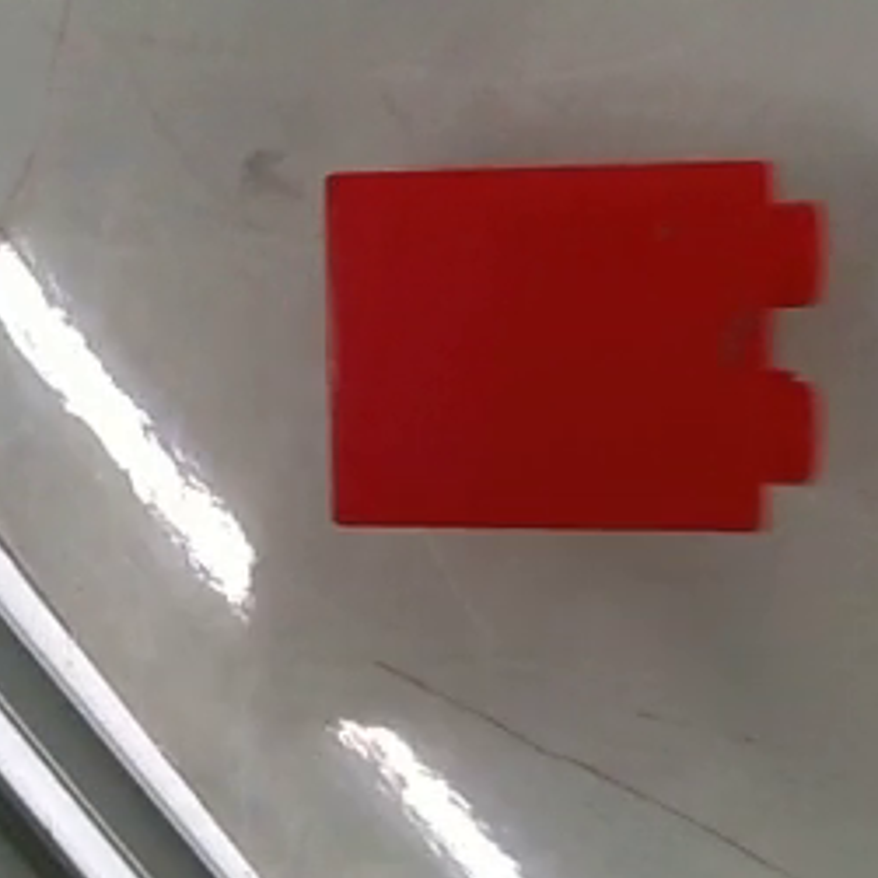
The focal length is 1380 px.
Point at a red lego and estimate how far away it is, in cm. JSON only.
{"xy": [557, 344], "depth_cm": 11.8}
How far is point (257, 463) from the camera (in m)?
0.158
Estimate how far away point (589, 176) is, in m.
0.117
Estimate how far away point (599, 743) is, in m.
0.155
